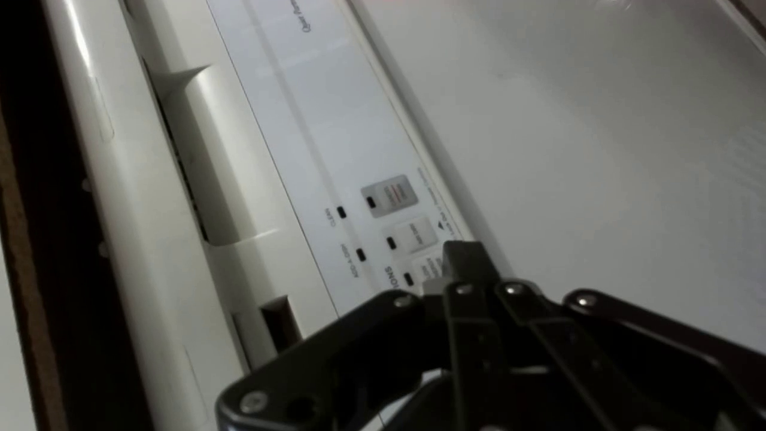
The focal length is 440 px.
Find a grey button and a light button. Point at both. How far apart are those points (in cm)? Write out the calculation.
Grey button: at (389, 196), depth ≈ 20.9 cm
Light button: at (426, 266), depth ≈ 19.9 cm
Offset in the image plane ≈ 3.7 cm
Depth offset = 20.9 − 19.9 = 1.0 cm
Distance = √(offset in the image plane² + depth offset²) = √(3.7² + 1.0²) = 3.8 cm
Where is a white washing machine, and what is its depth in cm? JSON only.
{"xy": [575, 150], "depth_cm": 28.6}
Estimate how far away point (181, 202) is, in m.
0.169
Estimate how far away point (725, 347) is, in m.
0.100
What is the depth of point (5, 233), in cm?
12.7
